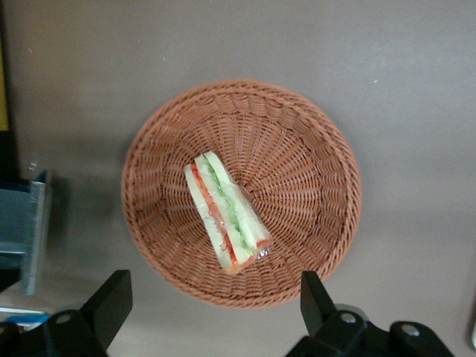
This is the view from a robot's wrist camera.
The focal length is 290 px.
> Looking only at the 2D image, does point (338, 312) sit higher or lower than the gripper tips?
lower
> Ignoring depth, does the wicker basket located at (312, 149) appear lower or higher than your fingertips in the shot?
higher
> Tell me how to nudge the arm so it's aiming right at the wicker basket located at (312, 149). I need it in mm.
right by 104 and up by 60
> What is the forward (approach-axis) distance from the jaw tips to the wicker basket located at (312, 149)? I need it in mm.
210
